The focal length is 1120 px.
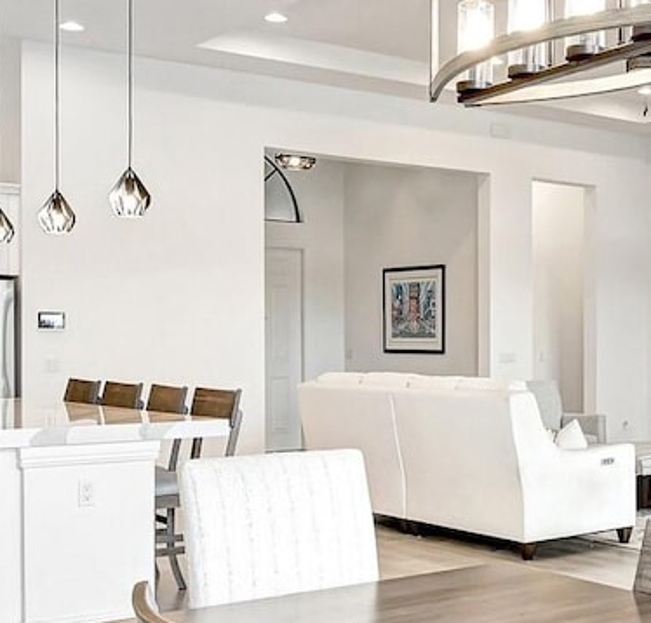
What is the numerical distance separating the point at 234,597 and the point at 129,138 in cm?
562

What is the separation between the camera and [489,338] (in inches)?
372

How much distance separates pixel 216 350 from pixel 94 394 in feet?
6.65

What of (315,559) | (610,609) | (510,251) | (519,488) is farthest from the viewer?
(510,251)

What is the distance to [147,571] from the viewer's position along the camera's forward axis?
470cm

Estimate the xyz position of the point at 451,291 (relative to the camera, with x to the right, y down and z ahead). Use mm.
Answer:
(1176, -187, 10386)

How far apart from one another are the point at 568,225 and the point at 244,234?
4.48m

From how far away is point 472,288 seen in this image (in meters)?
10.2

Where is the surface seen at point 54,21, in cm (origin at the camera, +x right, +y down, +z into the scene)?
(-163, -175, 692)

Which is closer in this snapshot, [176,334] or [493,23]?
[493,23]

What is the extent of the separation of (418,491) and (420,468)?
5.9 inches

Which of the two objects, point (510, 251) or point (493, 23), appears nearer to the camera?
point (493, 23)

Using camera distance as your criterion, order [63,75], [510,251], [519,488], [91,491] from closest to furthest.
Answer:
[91,491] < [519,488] < [63,75] < [510,251]

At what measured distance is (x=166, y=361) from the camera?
26.0 ft

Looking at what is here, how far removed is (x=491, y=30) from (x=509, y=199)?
7.29 metres

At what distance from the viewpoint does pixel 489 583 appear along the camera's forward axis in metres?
2.42

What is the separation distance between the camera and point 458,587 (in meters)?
2.39

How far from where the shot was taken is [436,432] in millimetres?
6204

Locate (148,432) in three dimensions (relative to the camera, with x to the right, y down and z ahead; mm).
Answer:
(-700, 482, 4503)

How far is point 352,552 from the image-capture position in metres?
2.60

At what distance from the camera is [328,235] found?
11.9 metres

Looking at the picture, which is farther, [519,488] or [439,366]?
[439,366]

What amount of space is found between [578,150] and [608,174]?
486 millimetres
